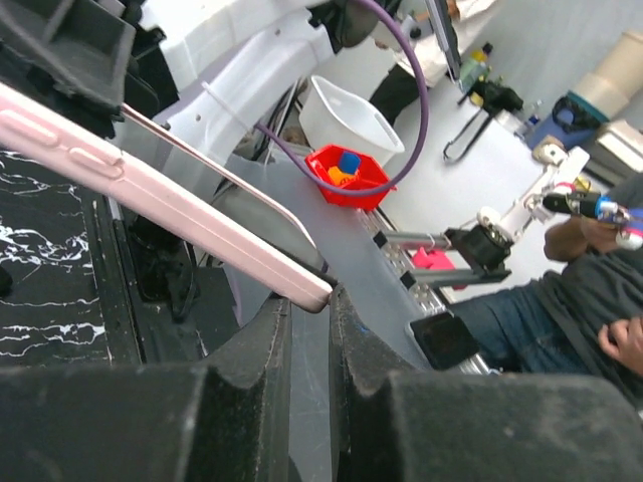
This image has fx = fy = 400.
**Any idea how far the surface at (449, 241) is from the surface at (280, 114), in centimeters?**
51.6

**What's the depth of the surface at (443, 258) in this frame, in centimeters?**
94.1

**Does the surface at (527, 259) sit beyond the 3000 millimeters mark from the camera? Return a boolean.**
false

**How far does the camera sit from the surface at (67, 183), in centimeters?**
50.1

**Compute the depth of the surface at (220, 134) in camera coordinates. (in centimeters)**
40.6

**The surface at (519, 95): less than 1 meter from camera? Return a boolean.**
false

